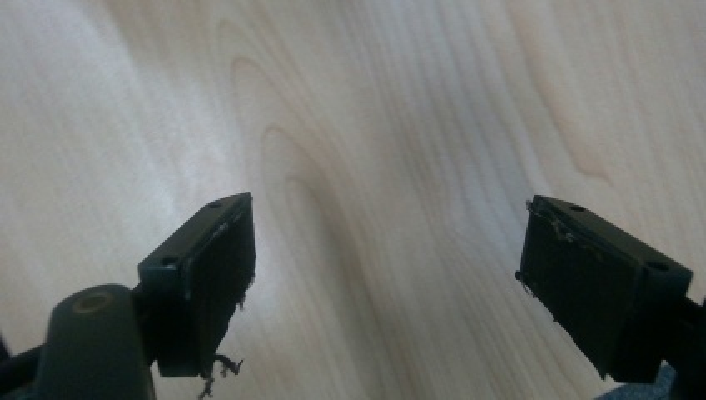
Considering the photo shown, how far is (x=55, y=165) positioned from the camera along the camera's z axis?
0.451ft

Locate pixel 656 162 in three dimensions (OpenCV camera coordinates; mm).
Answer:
(138, -17, 163)

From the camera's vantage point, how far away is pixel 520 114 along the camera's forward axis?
15.5 cm

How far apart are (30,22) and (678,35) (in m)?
0.267

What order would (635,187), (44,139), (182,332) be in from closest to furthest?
(182,332), (44,139), (635,187)

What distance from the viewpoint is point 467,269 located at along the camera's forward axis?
0.156 meters

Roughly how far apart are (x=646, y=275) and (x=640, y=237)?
0.129 metres

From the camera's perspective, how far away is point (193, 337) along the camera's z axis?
68 mm

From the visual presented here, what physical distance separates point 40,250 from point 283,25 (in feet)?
0.422

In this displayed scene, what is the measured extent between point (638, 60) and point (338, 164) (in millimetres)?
141

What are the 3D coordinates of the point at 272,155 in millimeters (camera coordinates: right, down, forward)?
(-32, -18, 146)

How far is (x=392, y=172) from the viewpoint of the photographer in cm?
15.1

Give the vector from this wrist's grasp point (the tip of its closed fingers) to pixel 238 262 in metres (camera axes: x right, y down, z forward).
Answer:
(-0.037, 0.009, -0.023)

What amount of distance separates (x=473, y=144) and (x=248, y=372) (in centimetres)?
13.4

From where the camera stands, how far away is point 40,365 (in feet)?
0.159

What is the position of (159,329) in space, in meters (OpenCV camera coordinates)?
(-0.036, 0.024, 0.066)

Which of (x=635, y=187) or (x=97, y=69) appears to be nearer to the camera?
(x=97, y=69)

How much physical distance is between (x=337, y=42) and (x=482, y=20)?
6.2 centimetres

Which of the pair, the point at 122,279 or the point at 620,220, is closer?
the point at 122,279

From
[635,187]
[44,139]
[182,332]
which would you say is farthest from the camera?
[635,187]

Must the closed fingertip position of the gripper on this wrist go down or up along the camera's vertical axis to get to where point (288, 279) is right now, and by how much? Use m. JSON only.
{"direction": "down", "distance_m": 0.026}

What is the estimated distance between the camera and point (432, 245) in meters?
0.154

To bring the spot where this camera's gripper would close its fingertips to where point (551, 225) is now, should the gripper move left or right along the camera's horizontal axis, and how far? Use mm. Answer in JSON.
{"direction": "right", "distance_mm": 39}

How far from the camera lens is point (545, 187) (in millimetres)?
158

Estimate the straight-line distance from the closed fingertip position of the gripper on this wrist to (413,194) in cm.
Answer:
4.4

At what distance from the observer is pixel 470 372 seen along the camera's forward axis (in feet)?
0.520

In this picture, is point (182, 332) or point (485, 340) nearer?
point (182, 332)
